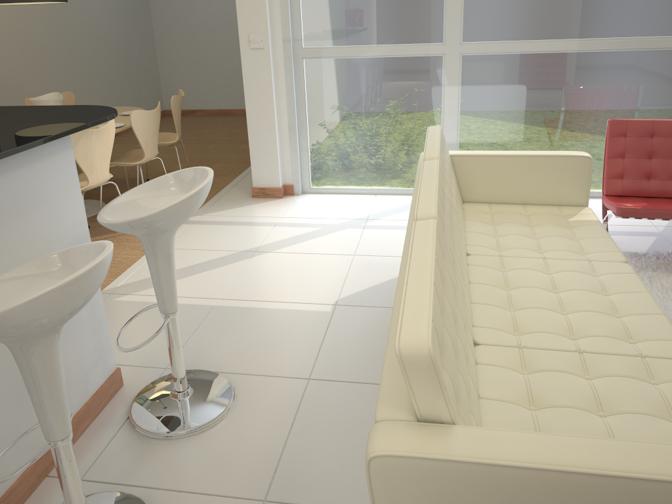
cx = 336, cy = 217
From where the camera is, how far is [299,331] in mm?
3032

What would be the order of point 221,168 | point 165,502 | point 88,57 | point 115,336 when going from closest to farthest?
point 165,502 < point 115,336 < point 221,168 < point 88,57

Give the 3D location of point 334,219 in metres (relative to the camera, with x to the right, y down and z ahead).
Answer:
(-0.01, 0.01, 4.60)

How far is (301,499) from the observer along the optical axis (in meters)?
2.00

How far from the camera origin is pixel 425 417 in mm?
1251

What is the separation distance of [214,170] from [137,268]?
8.17 ft

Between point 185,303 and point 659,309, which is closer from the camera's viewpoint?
point 659,309

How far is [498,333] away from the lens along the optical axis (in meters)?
2.12

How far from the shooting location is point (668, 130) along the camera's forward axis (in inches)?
147

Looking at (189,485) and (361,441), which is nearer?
(189,485)

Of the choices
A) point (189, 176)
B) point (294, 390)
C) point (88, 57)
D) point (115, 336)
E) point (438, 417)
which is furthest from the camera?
point (88, 57)

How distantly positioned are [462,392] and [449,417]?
0.23 metres

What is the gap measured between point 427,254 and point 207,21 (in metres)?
8.29

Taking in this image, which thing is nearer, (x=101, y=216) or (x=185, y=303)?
(x=101, y=216)

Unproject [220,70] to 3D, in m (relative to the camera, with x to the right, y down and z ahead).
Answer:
(-1.82, -2.33, 9.19)

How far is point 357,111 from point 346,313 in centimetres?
227

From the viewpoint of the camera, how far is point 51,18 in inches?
267

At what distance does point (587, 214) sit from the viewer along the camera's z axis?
3236mm

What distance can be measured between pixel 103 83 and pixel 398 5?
488 cm

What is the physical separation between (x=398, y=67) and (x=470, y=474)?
403 centimetres

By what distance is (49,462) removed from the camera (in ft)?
7.07

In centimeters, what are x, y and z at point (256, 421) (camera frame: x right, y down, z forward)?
(-33, 84, 238)

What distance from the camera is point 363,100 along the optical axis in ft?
16.1
